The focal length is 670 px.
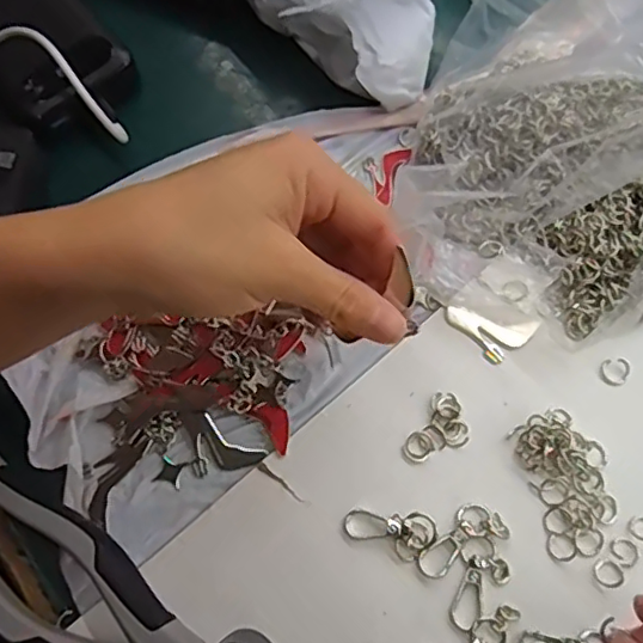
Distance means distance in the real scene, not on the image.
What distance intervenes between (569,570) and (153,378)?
20.7 centimetres

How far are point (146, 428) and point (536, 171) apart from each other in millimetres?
233

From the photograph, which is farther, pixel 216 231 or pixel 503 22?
pixel 503 22

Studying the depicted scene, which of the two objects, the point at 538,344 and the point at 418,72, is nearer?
the point at 538,344

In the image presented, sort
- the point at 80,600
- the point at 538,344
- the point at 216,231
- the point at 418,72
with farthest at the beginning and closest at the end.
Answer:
the point at 418,72, the point at 538,344, the point at 80,600, the point at 216,231

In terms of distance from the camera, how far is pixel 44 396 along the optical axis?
31.7 centimetres

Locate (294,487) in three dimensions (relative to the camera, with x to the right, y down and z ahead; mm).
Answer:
(-12, 76, 308)

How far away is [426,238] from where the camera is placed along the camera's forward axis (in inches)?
12.49

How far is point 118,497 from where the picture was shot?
30.9 cm

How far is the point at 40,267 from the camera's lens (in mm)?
217

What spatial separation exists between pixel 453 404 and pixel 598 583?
97mm

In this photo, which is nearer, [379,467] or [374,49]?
[379,467]

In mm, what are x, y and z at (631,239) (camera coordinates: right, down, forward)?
(154, -41, 333)

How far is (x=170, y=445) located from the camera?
315 mm

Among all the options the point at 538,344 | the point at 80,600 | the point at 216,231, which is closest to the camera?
the point at 216,231

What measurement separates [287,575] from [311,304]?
0.423ft

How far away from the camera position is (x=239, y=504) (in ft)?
1.003

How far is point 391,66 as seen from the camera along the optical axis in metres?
0.355

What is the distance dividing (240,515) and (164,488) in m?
0.038

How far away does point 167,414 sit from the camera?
0.318 m

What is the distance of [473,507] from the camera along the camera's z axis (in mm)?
301

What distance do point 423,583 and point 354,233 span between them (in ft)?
0.506

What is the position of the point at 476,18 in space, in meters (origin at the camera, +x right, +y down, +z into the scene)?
(0.091, -0.177, 0.392)
